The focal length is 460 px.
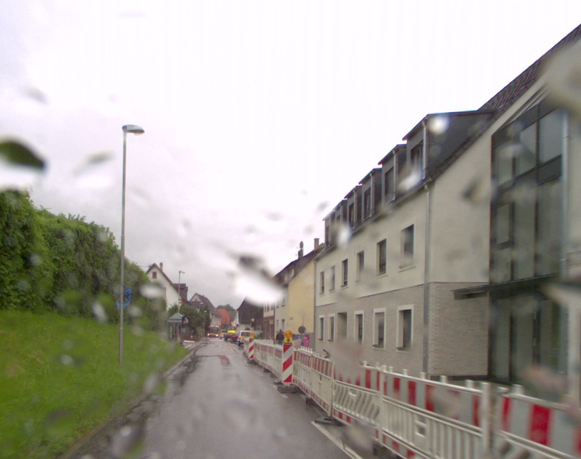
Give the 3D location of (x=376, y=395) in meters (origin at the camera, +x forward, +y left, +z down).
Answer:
(5.92, -1.09, 2.12)

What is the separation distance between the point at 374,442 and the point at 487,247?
11.0 metres

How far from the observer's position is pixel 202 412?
8.29 m

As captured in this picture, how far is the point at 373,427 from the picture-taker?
19.6ft

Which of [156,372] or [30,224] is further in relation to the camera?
[156,372]

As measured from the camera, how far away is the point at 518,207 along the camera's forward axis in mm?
15920

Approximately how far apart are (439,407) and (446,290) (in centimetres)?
1108

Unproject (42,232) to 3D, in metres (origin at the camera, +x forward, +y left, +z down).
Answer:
(15.86, 9.06, 0.01)

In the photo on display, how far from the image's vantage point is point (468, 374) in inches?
573

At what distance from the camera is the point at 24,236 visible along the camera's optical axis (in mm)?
12960

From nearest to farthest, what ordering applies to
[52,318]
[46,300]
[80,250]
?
[52,318], [46,300], [80,250]

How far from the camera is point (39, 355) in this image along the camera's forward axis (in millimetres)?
9105

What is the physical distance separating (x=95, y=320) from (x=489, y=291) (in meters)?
14.5

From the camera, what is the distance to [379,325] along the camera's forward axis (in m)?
19.5

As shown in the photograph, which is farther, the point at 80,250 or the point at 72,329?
the point at 80,250

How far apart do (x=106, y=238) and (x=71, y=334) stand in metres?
10.2

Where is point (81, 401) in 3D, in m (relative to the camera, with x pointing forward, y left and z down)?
(6.86, 3.49, 2.78)

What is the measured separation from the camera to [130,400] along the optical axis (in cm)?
955

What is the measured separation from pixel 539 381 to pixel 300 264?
1445 inches

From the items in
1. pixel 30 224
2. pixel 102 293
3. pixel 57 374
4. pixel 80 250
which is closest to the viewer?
pixel 57 374

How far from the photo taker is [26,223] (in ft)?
40.9

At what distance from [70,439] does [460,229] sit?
13.1 meters

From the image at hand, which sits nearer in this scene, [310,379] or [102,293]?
[310,379]
